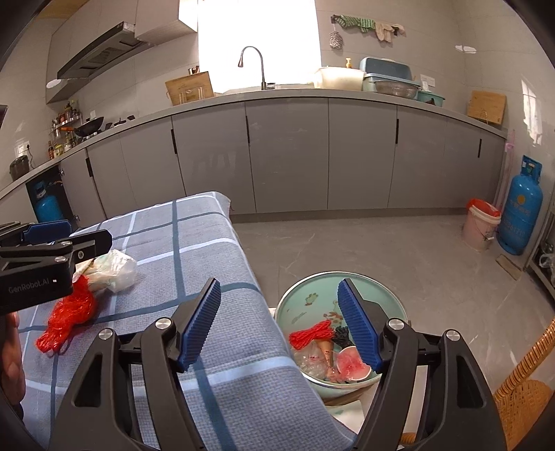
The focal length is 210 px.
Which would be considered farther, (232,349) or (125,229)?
(125,229)

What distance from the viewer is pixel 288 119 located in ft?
3.26

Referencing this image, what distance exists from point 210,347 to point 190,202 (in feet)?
1.18

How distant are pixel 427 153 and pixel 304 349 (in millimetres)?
1293

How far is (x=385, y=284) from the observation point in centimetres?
83.5

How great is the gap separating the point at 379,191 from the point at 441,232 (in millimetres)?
528

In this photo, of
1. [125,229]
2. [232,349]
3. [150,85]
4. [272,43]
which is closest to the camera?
[232,349]

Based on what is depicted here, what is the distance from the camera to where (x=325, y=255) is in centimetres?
104.4

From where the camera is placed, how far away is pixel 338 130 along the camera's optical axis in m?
1.01

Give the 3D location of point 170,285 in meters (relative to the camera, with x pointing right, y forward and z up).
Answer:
(-0.136, 0.240, -0.072)

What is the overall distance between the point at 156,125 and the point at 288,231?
1.01m

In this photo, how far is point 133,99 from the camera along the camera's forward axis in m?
1.32

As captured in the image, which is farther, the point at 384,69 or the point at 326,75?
the point at 384,69

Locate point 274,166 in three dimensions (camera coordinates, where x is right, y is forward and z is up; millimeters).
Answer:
(-18, 1127, 334)

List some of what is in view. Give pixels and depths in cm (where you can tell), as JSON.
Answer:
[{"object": "mint-green basin", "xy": [302, 302], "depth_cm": 38.6}, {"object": "blue plaid tablecloth", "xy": [194, 243], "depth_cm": 31.8}, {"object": "crumpled clear plastic bag", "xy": [113, 269]}, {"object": "wicker chair", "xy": [527, 382]}, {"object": "red mesh bag", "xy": [69, 314]}, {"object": "blue gas cylinder", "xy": [520, 212]}]

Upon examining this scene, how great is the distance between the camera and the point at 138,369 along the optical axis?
0.14 m

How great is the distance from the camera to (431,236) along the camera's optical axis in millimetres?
1082

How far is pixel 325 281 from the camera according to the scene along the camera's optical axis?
38.6 centimetres
